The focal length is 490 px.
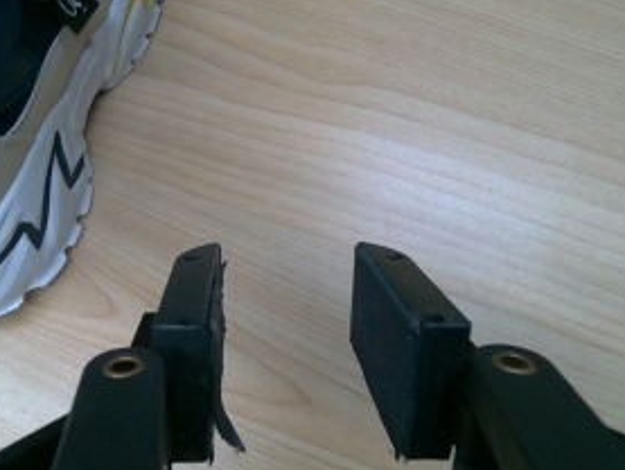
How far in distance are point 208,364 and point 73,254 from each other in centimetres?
13.7

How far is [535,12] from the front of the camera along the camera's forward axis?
0.747 feet

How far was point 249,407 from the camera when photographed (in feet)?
0.559

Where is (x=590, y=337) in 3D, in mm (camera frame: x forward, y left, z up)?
(184, -96, -36)

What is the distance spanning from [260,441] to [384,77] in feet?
0.504

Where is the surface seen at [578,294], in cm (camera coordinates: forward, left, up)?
(18.8, -9.4, -2.2)

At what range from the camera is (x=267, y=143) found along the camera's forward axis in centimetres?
20.3

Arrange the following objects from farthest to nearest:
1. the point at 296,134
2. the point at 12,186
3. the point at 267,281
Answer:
the point at 296,134
the point at 267,281
the point at 12,186

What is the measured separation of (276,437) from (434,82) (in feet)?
0.508

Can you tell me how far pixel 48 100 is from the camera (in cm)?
16.0

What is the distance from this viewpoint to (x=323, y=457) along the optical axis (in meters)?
0.167

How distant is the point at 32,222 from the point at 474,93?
18.1cm

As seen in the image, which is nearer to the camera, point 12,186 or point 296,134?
point 12,186

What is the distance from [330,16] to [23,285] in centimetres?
17.2

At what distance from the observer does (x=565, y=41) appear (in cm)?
22.3

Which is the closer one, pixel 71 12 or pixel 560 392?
pixel 560 392

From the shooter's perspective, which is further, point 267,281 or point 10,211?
point 267,281

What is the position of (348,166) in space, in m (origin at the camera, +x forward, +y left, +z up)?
(0.201, -0.014, 0.027)

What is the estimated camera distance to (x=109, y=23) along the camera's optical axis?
189 millimetres

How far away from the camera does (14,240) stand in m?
0.157

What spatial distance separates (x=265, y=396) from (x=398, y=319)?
10.5 cm

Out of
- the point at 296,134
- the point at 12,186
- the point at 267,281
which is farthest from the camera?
the point at 296,134

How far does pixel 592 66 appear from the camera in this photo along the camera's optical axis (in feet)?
0.720
